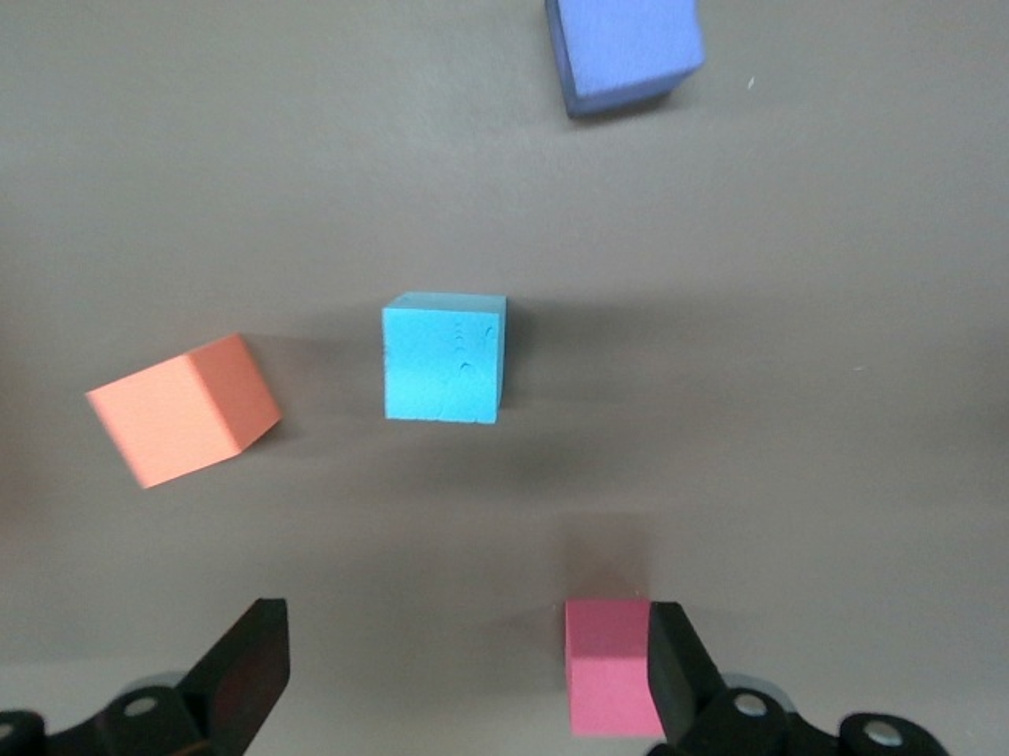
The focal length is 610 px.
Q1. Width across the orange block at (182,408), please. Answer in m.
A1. ~0.059 meters

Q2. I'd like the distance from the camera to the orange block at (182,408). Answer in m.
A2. ~0.319 meters

